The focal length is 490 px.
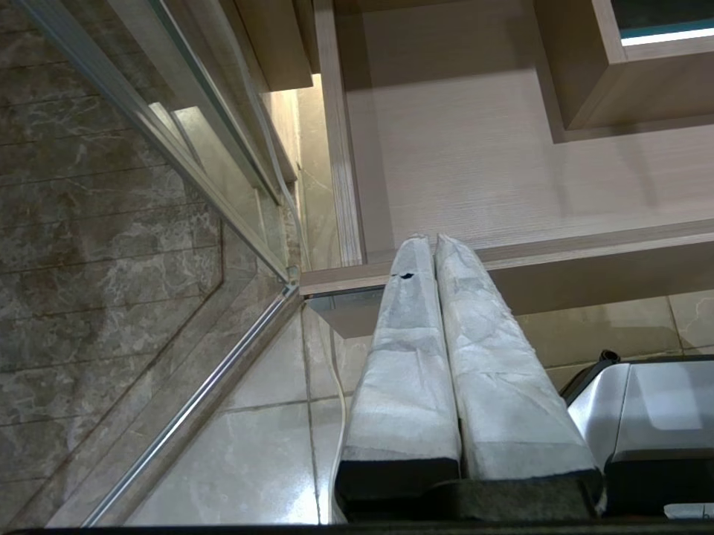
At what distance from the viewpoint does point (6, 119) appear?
87.2 cm

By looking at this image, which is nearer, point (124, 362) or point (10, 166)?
point (124, 362)

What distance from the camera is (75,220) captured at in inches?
31.78

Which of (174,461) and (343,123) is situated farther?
(174,461)

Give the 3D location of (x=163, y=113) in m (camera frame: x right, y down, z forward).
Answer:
(-0.145, -0.115, 0.372)

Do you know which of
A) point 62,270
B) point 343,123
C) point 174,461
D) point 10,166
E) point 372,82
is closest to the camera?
point 343,123

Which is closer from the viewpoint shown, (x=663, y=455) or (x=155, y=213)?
(x=663, y=455)

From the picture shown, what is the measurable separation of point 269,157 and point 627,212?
474mm

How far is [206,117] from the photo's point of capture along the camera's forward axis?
0.49 meters

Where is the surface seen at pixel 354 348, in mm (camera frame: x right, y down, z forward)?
(-6, 129, 755)

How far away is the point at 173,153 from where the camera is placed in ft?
1.23

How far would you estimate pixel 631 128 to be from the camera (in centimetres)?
54.6

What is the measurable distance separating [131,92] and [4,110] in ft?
2.43

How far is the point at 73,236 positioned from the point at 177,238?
0.16 meters

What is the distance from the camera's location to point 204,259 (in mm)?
781

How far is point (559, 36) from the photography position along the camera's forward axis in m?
0.53

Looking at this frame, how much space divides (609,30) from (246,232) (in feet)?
1.39

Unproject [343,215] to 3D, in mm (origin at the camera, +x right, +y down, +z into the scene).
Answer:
(-12, -42, 403)

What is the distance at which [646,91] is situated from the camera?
0.49m

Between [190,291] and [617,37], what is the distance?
2.129 ft

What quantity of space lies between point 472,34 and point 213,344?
556mm

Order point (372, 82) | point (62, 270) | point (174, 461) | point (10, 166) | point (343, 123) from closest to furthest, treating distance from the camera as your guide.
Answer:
point (343, 123) < point (372, 82) < point (174, 461) < point (62, 270) < point (10, 166)

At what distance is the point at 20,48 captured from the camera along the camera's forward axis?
909 millimetres
